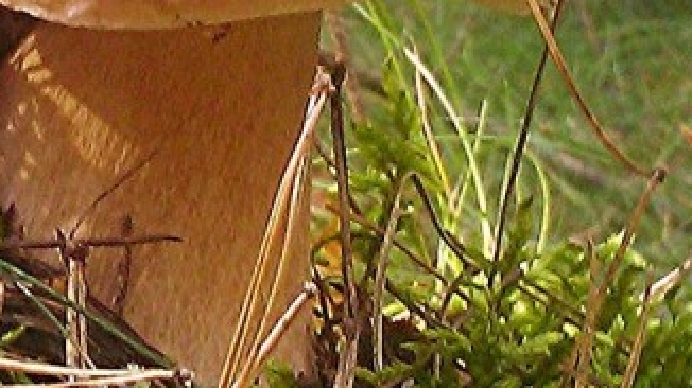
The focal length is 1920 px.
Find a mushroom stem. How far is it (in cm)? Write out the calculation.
Pixel: (160, 166)
Edges: (66, 26), (304, 369)
Span in the image = √((304 − 66)² + (369 − 26)²) = 417 px
True span ≈ 7.7 cm
Distance = focal length × true span / span in the image = 1920 × 7.7 / 417 = 35.5 cm
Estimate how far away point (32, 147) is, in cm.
36.2
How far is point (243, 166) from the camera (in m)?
0.357
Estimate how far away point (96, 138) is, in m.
0.355
